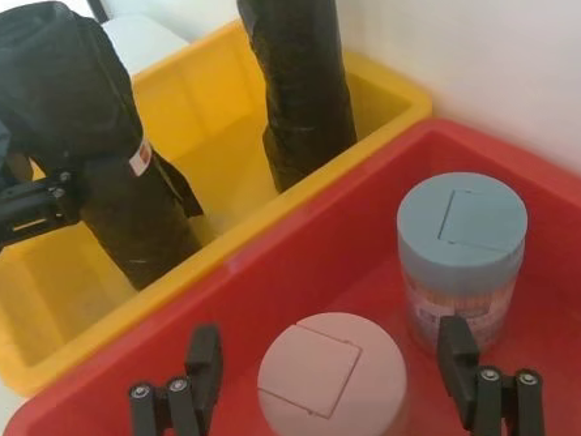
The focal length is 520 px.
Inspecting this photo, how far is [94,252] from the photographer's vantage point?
0.336 metres

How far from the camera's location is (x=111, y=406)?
0.684ft

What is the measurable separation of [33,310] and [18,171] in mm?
83

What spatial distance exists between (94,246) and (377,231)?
7.43 inches

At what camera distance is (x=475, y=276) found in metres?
0.184

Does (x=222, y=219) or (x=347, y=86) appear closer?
(x=347, y=86)

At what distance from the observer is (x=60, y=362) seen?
0.205 metres

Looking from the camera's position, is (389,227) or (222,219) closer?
(389,227)

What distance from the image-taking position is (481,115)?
261mm

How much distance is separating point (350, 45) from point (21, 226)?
21.1cm

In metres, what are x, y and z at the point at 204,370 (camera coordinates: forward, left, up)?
(0.149, 0.025, -0.045)

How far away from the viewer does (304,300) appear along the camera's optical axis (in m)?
0.258

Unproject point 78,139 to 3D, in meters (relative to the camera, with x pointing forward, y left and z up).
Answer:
(0.221, 0.089, 0.033)

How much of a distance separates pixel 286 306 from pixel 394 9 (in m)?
0.165

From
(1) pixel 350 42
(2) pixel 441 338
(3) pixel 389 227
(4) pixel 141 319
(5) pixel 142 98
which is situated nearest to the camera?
(2) pixel 441 338

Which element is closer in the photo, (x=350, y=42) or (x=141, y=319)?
(x=141, y=319)

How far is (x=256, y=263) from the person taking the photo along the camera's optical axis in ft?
0.740

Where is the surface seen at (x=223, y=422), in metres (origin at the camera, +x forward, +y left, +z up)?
(0.241, 0.032, -0.097)

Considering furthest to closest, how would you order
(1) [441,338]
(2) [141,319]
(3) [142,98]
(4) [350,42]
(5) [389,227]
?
(3) [142,98], (4) [350,42], (5) [389,227], (2) [141,319], (1) [441,338]

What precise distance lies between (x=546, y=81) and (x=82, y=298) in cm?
27.4

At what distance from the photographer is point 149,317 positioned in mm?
213

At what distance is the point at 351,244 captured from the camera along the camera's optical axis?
0.259m

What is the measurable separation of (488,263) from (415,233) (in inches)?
1.15
